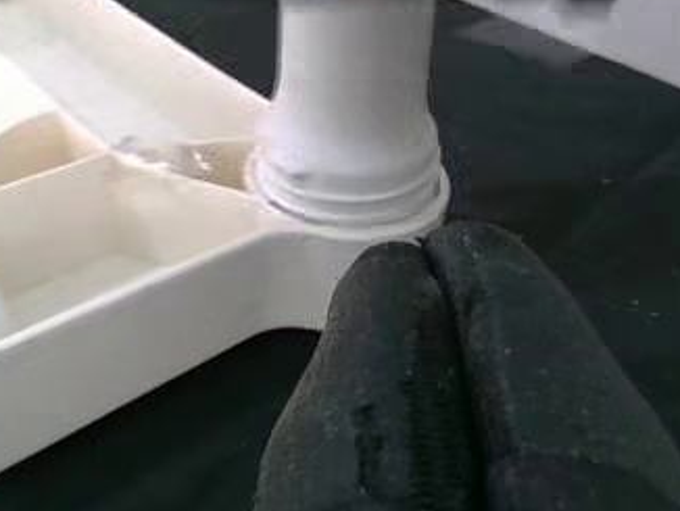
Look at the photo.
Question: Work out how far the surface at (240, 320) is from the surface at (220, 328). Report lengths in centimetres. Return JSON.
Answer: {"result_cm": 0.6}

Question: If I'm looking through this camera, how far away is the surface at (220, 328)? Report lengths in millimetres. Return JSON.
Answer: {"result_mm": 212}

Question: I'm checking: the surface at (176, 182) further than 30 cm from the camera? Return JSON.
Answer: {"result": false}

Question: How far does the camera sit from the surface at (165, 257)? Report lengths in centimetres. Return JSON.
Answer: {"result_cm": 23.3}

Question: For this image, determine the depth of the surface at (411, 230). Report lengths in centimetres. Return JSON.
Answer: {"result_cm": 20.6}

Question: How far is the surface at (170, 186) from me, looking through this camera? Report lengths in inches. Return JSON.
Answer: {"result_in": 8.7}

